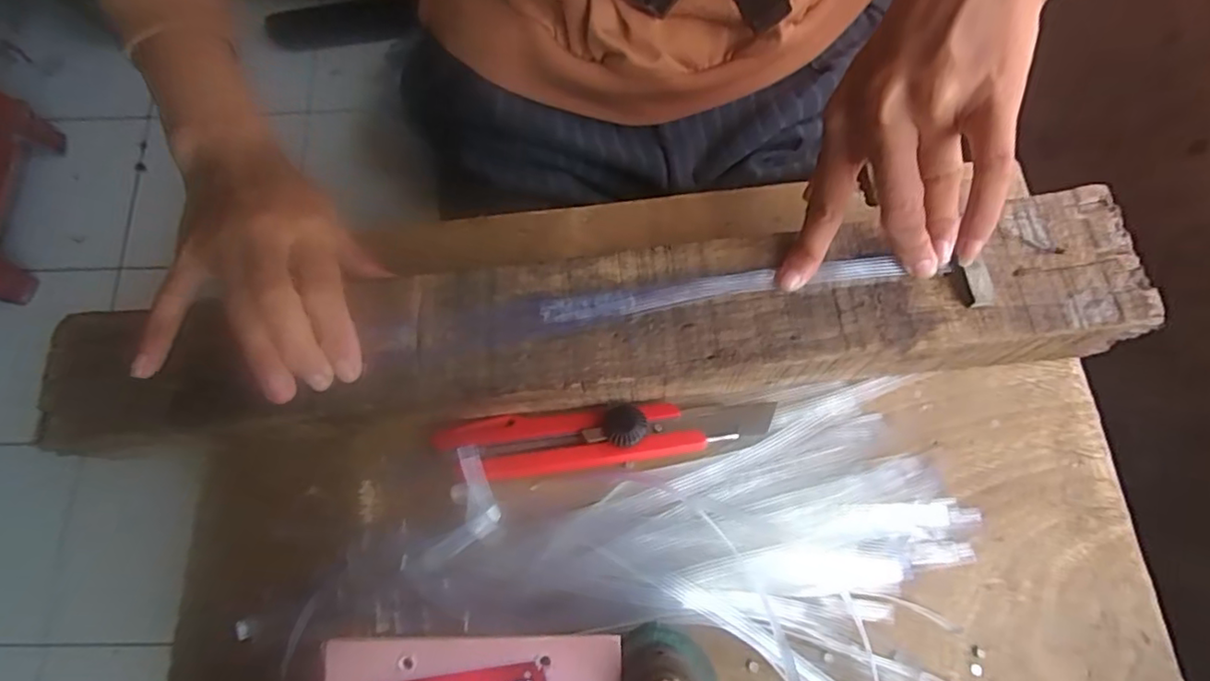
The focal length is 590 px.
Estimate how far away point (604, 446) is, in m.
0.29
